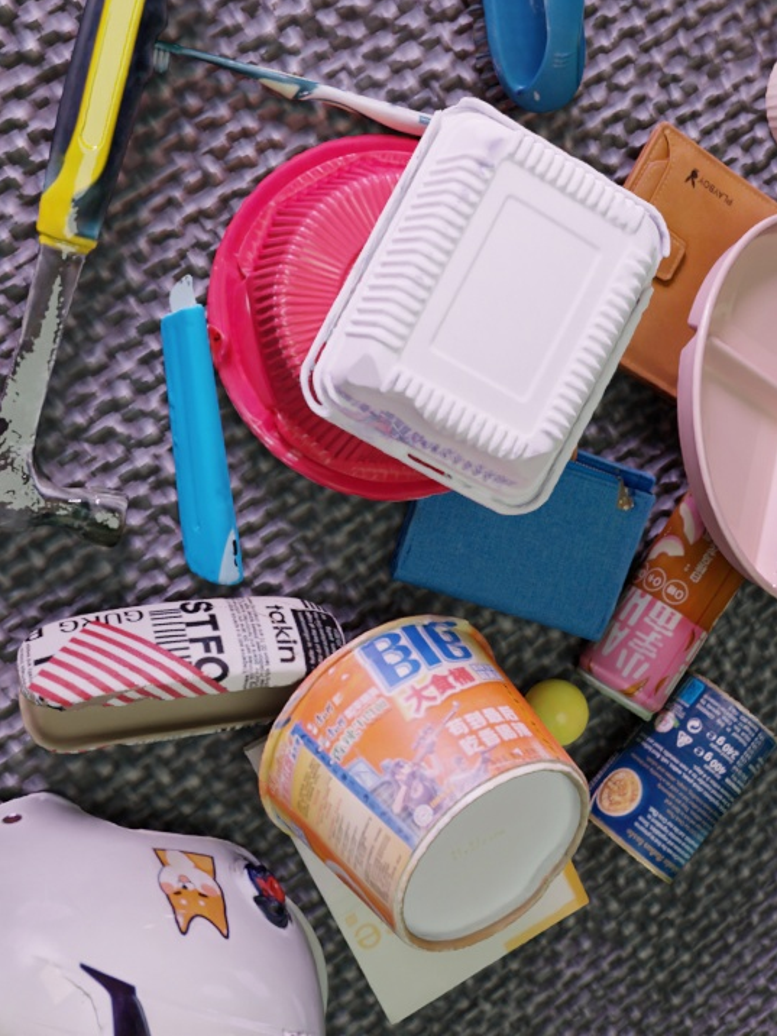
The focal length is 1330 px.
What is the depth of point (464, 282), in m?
0.597
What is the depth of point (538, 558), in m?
0.736
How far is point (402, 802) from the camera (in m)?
0.633
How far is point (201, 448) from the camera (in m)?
0.675
